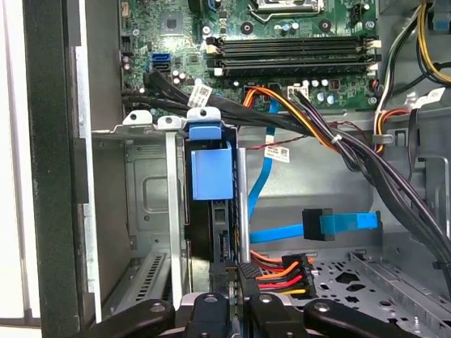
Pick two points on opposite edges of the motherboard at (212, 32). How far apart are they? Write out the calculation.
Physical size ≈ 24.4 cm
Edges: (121, 32), (376, 32)
Size in the image = 376 - 121 = 255 px
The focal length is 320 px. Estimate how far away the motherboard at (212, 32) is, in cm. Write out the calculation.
Depth = focal length × physical size / size in the image = 320 × 24.4 / 255 = 30.6 cm
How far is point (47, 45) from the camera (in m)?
0.15
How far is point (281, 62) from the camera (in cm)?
29.7
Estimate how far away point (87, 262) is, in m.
0.16
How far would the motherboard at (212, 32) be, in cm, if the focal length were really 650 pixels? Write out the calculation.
Depth = focal length × physical size / size in the image = 650 × 24.4 / 255 = 62.2 cm
